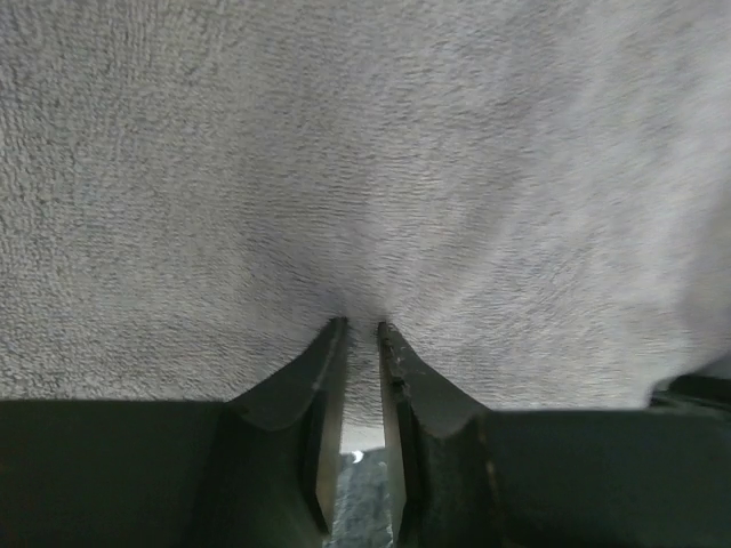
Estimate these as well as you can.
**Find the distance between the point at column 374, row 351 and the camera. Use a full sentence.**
The point at column 374, row 351 lies at roughly 152 millimeters from the camera.

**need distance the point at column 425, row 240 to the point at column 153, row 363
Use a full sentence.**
The point at column 153, row 363 lies at a distance from the point at column 425, row 240 of about 90 millimeters.

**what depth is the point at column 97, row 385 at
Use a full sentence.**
The point at column 97, row 385 is at a depth of 128 millimeters.

